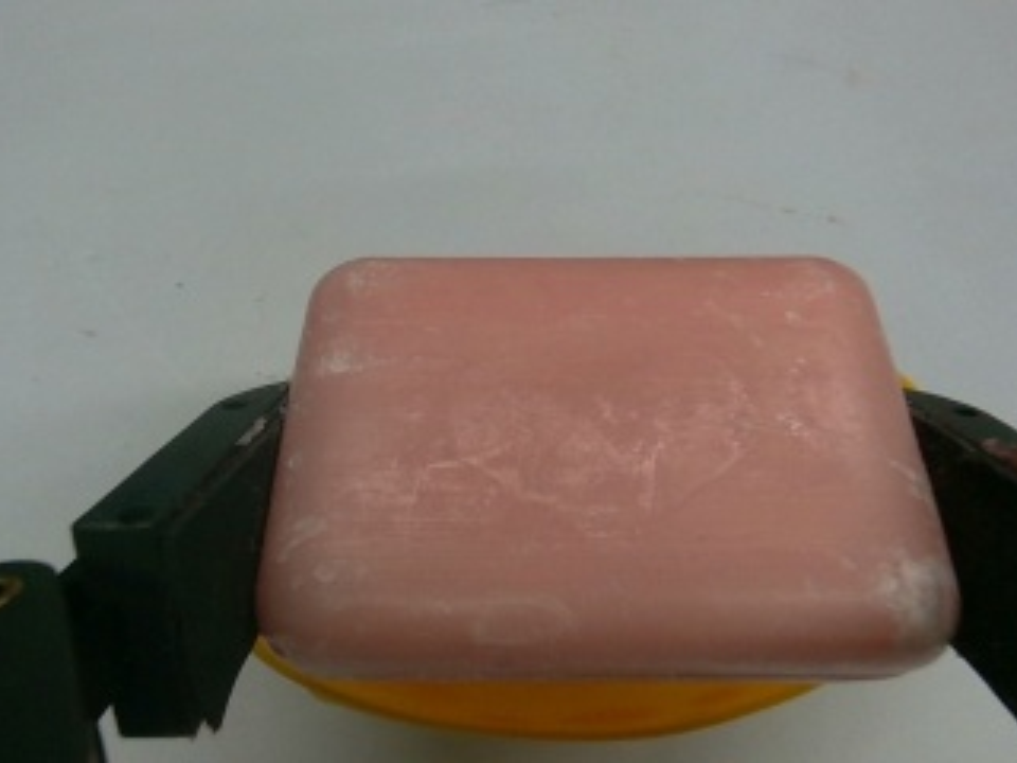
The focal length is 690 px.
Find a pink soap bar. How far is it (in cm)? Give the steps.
Position in the image: (605, 488)
Endpoints: (281, 468), (923, 468)
Size in the image = 923 - 281 = 642 px
Physical size ≈ 7.2 cm
Depth = focal length · physical size / size in the image = 690 · 7.2 / 642 = 7.7 cm
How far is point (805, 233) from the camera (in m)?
0.21
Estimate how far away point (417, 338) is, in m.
0.08
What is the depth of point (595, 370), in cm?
8.1
